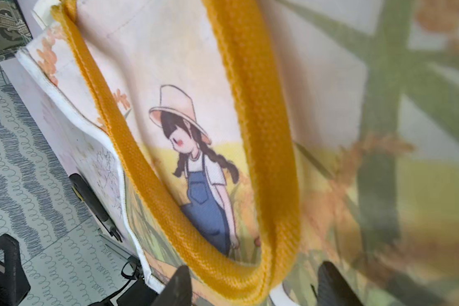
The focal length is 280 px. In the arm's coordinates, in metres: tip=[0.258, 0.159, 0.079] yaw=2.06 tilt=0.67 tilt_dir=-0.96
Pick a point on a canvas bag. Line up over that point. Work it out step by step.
Canvas bag: at (180, 59)
Spot straight below the gripper: (271, 256)
Offset right in the image ≈ -0.066 m
Offset up in the image ≈ 0.051 m
Image right, in the arm's axes = (cos(yaw), sin(yaw)) = (cos(2.06), sin(2.06)) = (-0.470, 0.883)
Image up, in the arm's axes = (-sin(yaw), cos(yaw)) = (-0.883, -0.470)
Move = offset right · image right + offset up · image up = -0.066 · (-0.470, 0.883) + 0.051 · (-0.883, -0.470) = (-0.014, -0.082) m
Target = tip + move = (0.258, 0.159) + (-0.014, -0.082) = (0.244, 0.077) m
Distance to move = √((-0.014)² + (-0.082)²) = 0.083 m
Lined up before moving (within 0.02 m)? 0.083 ≥ 0.02, so no
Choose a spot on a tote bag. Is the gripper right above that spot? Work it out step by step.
Tote bag: at (198, 119)
Spot straight below the gripper: (271, 256)
Offset right in the image ≈ -0.061 m
Offset up in the image ≈ 0.022 m
Image right, in the arm's axes = (cos(yaw), sin(yaw)) = (cos(2.06), sin(2.06)) = (-0.470, 0.883)
Image up, in the arm's axes = (-sin(yaw), cos(yaw)) = (-0.883, -0.470)
Move = offset right · image right + offset up · image up = -0.061 · (-0.470, 0.883) + 0.022 · (-0.883, -0.470) = (0.009, -0.064) m
Target = tip + move = (0.258, 0.159) + (0.009, -0.064) = (0.267, 0.095) m
Distance to move = √(0.009² + (-0.064)²) = 0.065 m
Lined up (within 0.02 m)? 0.065 ≥ 0.02, so no
